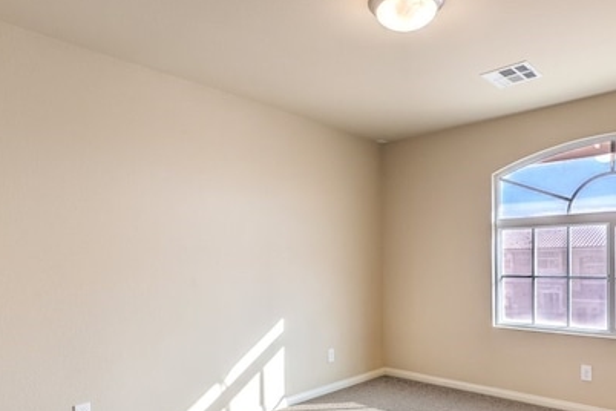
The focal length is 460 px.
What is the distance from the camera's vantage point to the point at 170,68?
10.6 feet

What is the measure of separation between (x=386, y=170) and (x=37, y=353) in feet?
11.8

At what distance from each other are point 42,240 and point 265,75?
175 centimetres

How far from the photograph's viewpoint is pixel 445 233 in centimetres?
446

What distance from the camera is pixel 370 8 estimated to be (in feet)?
7.80

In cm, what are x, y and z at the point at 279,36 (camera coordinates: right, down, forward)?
(-15, -97, 275)

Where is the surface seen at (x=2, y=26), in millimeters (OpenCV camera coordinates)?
(-1616, -939, 2685)

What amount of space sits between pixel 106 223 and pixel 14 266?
543mm

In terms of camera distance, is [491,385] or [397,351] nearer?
[491,385]

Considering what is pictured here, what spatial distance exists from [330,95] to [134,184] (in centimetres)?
162

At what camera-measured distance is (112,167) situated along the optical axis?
9.94ft

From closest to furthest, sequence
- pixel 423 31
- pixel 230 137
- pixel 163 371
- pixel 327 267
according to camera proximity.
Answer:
pixel 423 31
pixel 163 371
pixel 230 137
pixel 327 267

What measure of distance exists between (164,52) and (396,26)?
148 centimetres

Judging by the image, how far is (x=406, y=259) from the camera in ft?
15.6

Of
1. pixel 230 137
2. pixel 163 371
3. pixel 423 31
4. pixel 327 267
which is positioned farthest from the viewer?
pixel 327 267

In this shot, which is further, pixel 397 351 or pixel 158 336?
pixel 397 351

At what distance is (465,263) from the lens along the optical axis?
4.29 metres

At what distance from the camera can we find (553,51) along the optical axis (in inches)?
111

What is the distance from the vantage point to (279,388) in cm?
386

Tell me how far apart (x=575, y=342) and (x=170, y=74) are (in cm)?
375

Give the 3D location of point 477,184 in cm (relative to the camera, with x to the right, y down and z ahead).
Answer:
(162, -19, 426)

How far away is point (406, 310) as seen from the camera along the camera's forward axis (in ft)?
15.5
